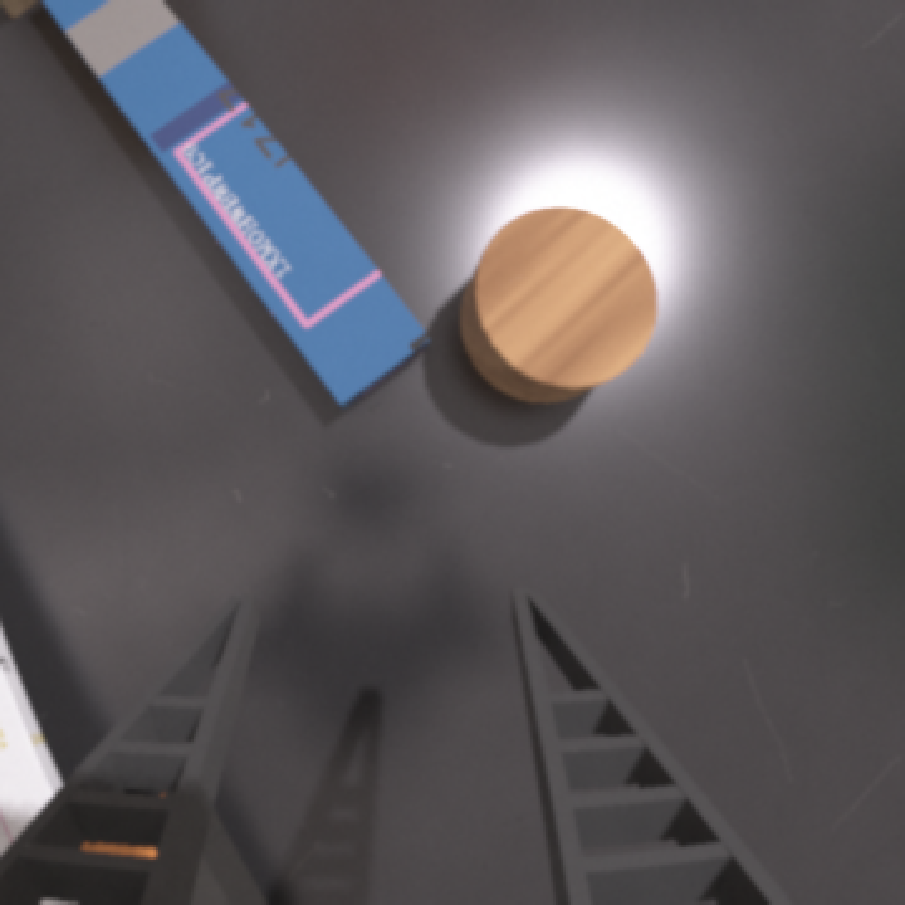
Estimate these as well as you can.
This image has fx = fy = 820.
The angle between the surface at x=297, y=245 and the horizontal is 0°.
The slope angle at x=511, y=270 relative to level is 0°.
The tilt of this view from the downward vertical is 6°.
